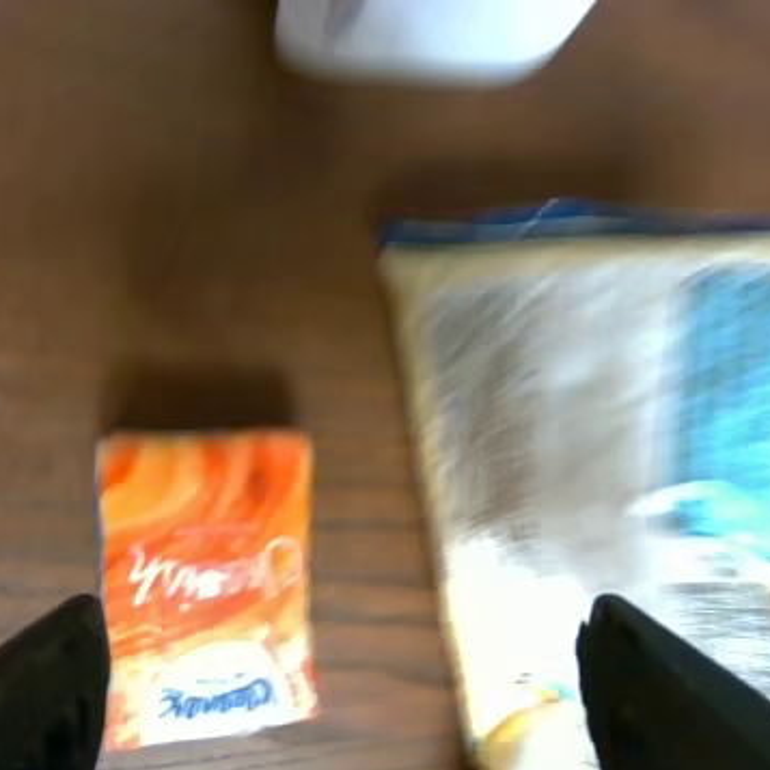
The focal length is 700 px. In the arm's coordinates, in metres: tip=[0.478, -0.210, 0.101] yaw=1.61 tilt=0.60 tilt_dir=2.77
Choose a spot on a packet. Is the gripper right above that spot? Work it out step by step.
Packet: at (201, 492)
Going straight down, the gripper lands at: (254, 559)
Gap right in the image ≈ -0.013 m
Gap up in the image ≈ 0.016 m
Image right, in the arm's axes = (cos(yaw), sin(yaw)) = (cos(1.61), sin(1.61)) = (-0.039, 0.999)
Image up, in the arm's axes = (-sin(yaw), cos(yaw)) = (-0.999, -0.039)
Move = gap right × image right + gap up × image up = -0.013 × (-0.039, 0.999) + 0.016 × (-0.999, -0.039) = (-0.015, -0.014) m
Target = tip + move = (0.478, -0.210) + (-0.015, -0.014) = (0.463, -0.224) m
Length of the move = √((-0.015)² + (-0.014)²) = 0.021 m
Lined up (within 0.02 m)? 0.021 ≥ 0.02, so no
